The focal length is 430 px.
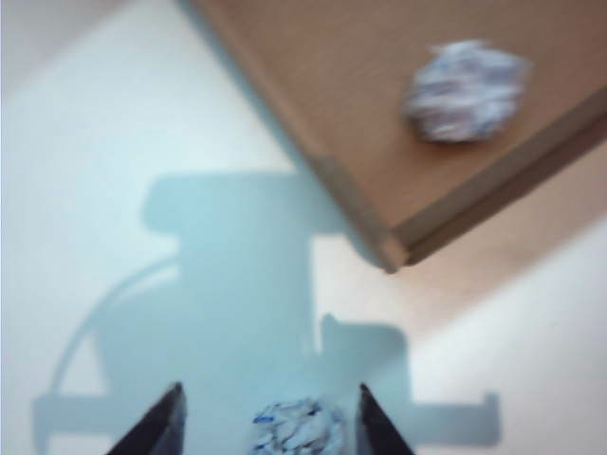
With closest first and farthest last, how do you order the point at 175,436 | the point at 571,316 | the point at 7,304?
the point at 175,436 → the point at 571,316 → the point at 7,304

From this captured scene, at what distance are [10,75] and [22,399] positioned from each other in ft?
0.479

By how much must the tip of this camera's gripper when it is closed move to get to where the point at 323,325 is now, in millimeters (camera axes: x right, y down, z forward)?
(14, 2, 82)

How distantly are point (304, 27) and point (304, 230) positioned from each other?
0.089 meters

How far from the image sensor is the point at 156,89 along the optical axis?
0.192 m

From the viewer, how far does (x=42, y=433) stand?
0.184 metres

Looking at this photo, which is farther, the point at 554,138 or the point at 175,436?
the point at 554,138

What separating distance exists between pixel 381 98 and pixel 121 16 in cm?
12.3

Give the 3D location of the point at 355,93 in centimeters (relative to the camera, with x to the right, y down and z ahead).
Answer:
(1.9, -5.8, 18.4)

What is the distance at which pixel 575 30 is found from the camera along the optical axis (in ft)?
0.583

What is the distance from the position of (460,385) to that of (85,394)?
6.12 inches

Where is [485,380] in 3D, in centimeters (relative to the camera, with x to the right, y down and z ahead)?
(6.8, 6.0, 17.0)

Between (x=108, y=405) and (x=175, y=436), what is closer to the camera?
(x=175, y=436)

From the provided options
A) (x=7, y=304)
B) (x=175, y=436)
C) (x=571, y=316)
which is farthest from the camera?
(x=7, y=304)

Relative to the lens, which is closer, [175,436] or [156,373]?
[175,436]

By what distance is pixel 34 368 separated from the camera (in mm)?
187

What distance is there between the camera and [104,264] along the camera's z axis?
0.615 feet

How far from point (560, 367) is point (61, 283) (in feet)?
0.684

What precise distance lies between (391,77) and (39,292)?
0.178 m

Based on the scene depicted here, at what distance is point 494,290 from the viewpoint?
0.172 meters

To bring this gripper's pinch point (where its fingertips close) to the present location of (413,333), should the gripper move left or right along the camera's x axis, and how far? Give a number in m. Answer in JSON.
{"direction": "right", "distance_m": 0.050}

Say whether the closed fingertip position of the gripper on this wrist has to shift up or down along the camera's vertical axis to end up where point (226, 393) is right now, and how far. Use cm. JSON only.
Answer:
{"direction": "down", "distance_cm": 3.0}

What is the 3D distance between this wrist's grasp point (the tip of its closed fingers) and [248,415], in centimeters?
9.2

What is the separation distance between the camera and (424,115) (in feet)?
0.521

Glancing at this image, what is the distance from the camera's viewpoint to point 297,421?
0.171 m

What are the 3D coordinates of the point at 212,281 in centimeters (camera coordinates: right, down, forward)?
(-4.2, 2.2, 18.3)

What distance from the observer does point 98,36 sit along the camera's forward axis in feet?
0.644
